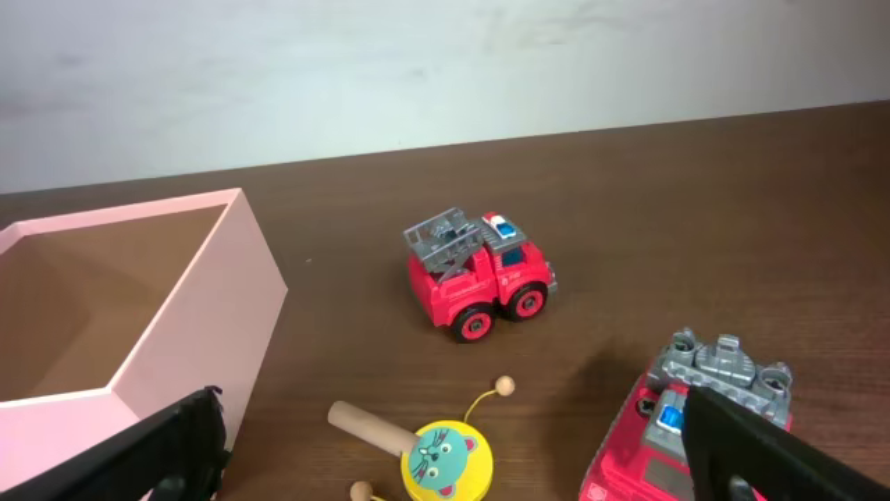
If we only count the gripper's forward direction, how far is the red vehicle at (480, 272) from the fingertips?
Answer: 19.6 centimeters.
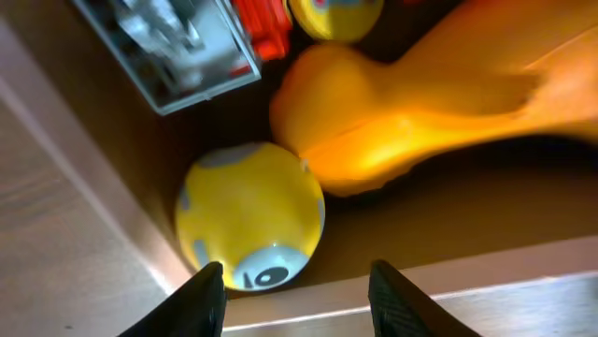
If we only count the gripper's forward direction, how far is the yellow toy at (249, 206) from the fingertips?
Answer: 2.1 centimeters.
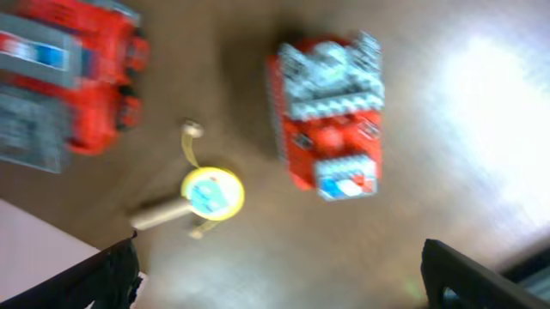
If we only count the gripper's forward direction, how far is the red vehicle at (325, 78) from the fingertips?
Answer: 9.0 centimeters.
